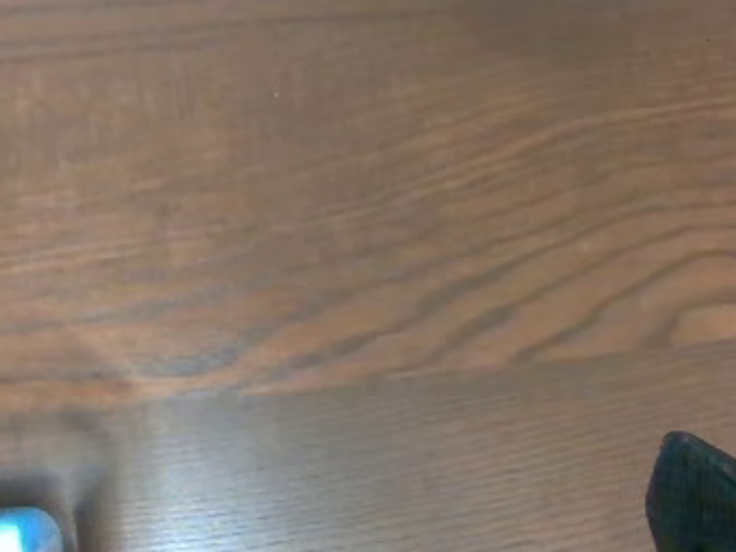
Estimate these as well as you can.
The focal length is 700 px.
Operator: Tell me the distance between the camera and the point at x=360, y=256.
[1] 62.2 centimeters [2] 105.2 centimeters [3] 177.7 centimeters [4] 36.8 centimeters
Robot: 4
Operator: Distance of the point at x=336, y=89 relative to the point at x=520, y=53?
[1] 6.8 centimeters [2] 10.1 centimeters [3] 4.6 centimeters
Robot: 2
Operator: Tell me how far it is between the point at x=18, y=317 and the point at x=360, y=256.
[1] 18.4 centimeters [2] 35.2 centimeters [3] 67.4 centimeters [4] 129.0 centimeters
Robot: 1
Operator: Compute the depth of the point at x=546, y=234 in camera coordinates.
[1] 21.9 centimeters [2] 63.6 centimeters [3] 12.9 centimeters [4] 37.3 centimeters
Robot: 4
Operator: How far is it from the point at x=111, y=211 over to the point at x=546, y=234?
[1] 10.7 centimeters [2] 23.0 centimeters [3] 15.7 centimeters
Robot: 2
